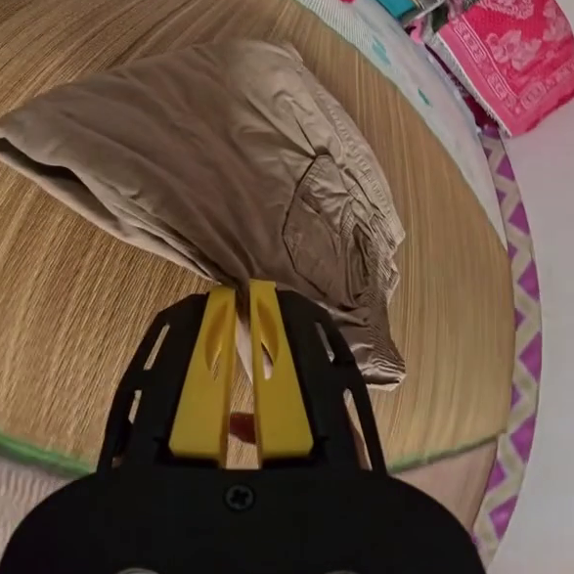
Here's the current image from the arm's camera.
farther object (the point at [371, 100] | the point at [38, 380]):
point at [371, 100]
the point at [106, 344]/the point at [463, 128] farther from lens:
point at [463, 128]
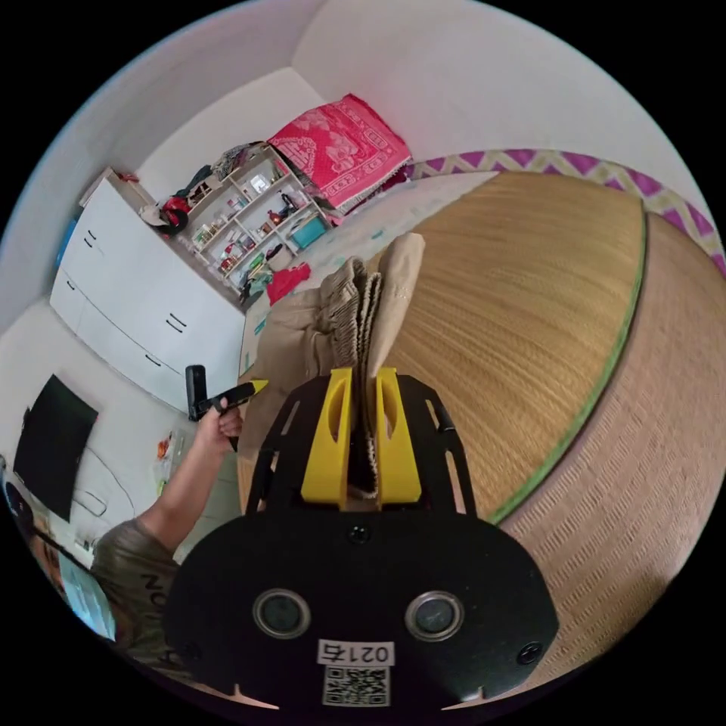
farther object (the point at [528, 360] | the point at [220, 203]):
point at [220, 203]
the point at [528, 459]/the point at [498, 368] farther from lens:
point at [498, 368]
